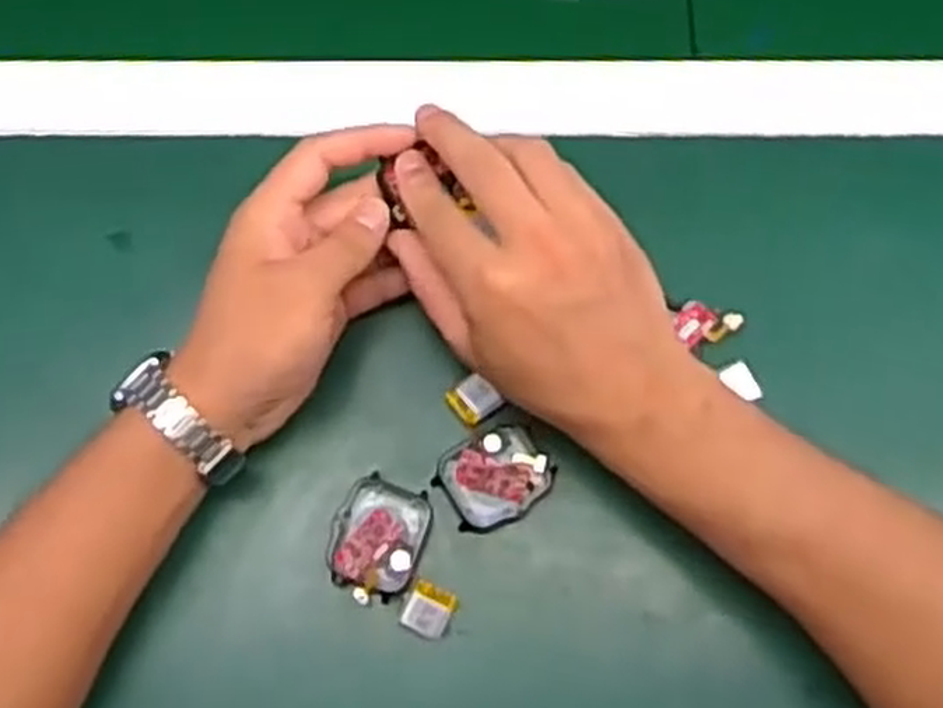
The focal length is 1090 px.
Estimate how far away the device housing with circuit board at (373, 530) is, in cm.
46.8
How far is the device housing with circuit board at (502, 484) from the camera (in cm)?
47.5
